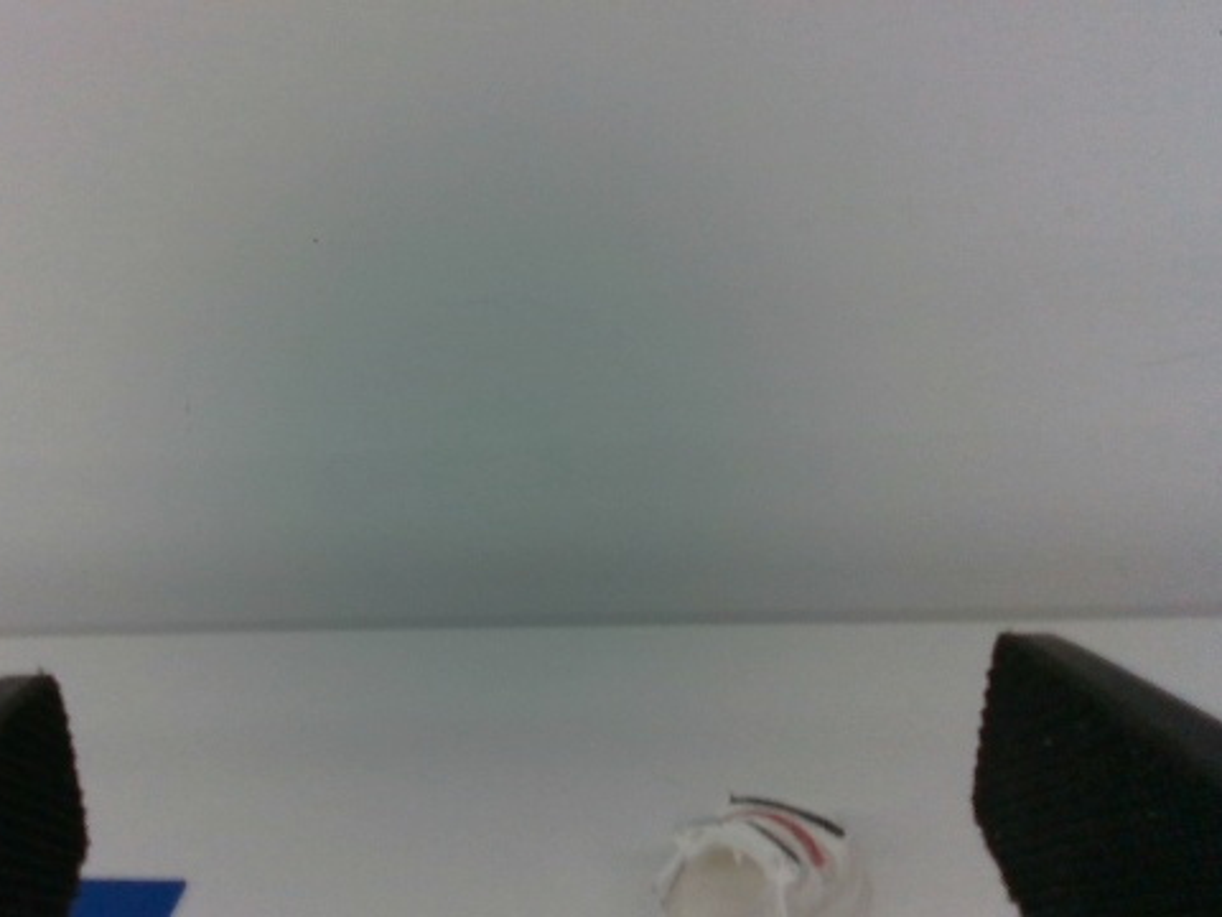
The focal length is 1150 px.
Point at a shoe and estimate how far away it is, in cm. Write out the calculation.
Location: (762, 864)
Edge pixels: (673, 857), (854, 857)
Apparent size = 854 − 673 = 181 px
True size ≈ 6.0 cm
Distance = focal length × true size / apparent size = 1150 × 6.0 / 181 = 38.1 cm
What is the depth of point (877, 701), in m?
0.539
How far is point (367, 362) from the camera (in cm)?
64.8
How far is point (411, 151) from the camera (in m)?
0.603
